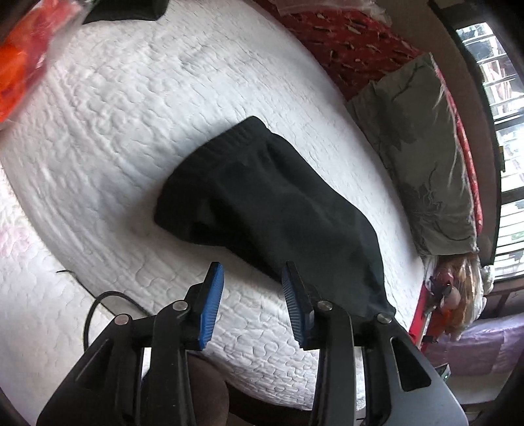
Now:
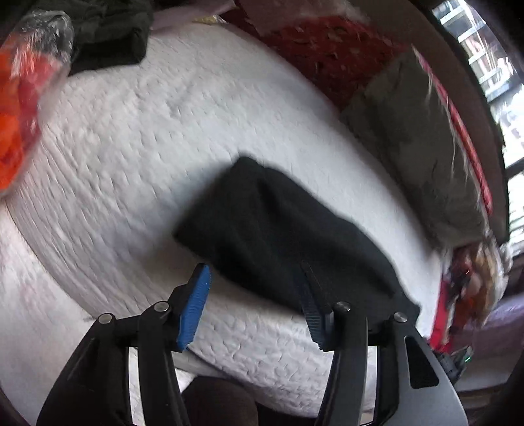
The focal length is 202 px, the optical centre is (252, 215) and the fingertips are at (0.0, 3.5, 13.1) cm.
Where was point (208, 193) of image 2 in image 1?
[208, 144]
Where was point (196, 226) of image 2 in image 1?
[189, 175]
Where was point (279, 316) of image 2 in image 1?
[265, 288]
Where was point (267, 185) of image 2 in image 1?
[272, 149]
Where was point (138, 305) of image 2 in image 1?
[116, 258]
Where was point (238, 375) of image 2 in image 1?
[214, 349]
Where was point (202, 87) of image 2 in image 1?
[216, 49]
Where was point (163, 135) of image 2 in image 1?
[171, 83]
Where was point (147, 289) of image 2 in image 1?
[127, 240]
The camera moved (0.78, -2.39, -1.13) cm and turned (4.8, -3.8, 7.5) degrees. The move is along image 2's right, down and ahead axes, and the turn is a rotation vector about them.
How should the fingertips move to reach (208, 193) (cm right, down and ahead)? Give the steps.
Match in image 1: (208, 144)
Lens distortion: too large to triangulate
Depth by eye ≈ 19.6 cm
Right of the camera = (x - centre x) · depth / focal length = (208 - 252) · 19.6 / 202 = -4.3 cm
Down from the camera = (y - centre y) · depth / focal length = (193 - 215) · 19.6 / 202 = -2.1 cm
Offset = (right, down, depth) - fingertips = (-4.3, -2.1, 19.6) - (0.0, 3.5, 13.1) = (-4.3, -5.6, 6.5) cm
Is that point where the fingertips would close? no
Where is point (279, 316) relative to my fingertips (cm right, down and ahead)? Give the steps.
Match in image 1: (265, 288)
Lens distortion: too large to triangulate
Depth by eye ≈ 20.0 cm
Right of the camera ≈ 2.9 cm
Down from the camera ≈ 11.0 cm
Offset = (right, down, depth) - fingertips = (2.9, 11.0, 20.0) - (0.0, 3.5, 13.1) = (2.9, 7.5, 6.9) cm
Is that point where the fingertips would close? no
